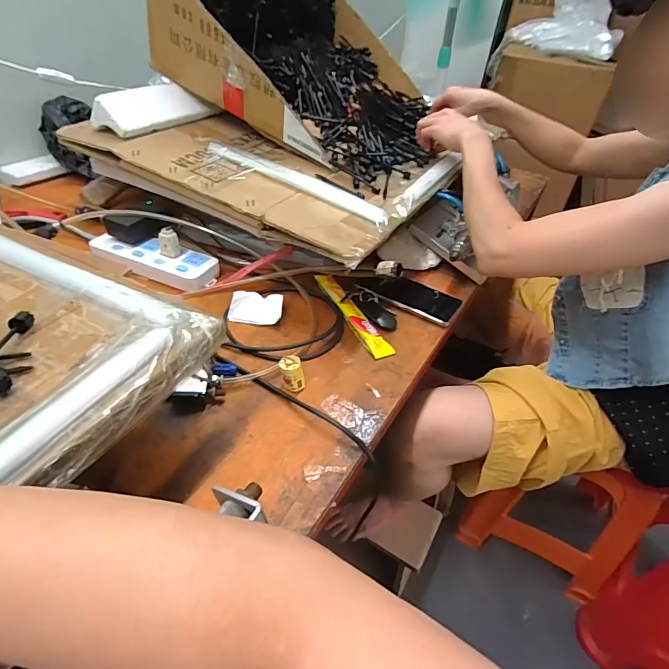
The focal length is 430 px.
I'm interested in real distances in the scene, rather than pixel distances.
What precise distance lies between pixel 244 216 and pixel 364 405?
30.9 cm

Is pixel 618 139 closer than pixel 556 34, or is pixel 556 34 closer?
pixel 618 139

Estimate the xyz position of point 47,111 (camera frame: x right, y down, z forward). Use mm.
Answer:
(-575, -445, 854)

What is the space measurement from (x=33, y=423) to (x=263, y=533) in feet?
0.706

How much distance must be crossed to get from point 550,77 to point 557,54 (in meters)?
0.083

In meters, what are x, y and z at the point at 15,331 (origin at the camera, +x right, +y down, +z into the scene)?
(-0.266, -0.002, 0.357)

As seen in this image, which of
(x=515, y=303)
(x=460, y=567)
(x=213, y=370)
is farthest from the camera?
(x=460, y=567)

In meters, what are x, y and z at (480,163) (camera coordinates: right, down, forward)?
(0.223, -0.260, 0.651)

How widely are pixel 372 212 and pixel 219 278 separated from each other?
26.7 centimetres

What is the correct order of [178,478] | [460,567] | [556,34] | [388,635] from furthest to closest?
[556,34] → [460,567] → [178,478] → [388,635]

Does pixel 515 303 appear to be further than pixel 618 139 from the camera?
Yes

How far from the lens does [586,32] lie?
1.715 metres

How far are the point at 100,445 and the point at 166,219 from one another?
482mm

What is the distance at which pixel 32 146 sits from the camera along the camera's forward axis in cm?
90.1

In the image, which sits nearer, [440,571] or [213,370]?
[213,370]

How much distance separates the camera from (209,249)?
69.2cm

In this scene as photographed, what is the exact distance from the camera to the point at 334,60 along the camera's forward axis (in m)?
0.879

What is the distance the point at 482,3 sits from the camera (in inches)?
80.99

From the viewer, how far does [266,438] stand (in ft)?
1.525

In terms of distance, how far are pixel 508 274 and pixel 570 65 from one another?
171.4cm

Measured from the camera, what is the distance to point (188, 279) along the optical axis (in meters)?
0.638

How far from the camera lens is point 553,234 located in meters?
0.560

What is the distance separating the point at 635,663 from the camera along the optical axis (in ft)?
2.896
